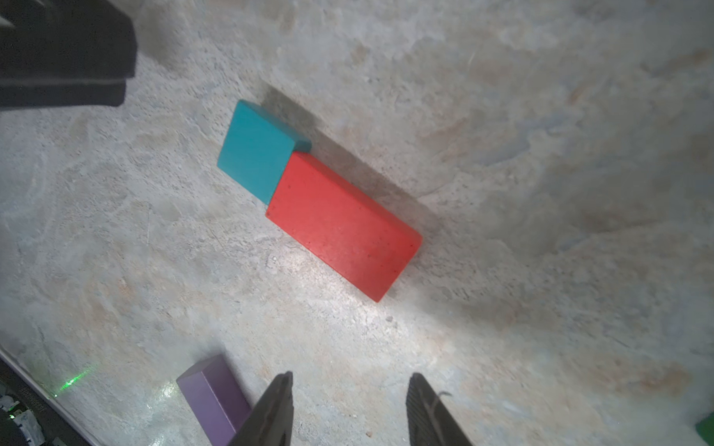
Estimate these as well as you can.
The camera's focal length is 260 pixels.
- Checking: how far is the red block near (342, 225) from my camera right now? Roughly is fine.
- approx. 0.11 metres
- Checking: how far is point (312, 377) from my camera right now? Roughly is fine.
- approx. 0.15 metres
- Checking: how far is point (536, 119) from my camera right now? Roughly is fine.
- approx. 0.10 metres
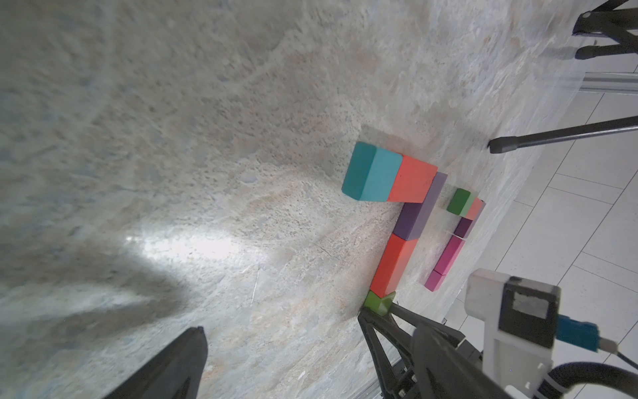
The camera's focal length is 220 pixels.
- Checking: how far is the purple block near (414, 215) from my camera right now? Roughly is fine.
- approx. 0.19 metres
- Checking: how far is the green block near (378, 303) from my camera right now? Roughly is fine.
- approx. 0.22 metres
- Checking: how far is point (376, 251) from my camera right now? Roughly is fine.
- approx. 0.20 metres
